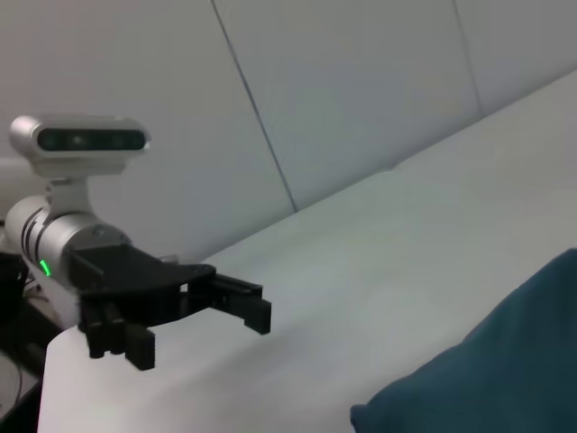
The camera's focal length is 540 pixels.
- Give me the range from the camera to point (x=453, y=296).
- 509 mm
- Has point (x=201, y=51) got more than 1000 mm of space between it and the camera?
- nope
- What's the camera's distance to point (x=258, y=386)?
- 501 mm
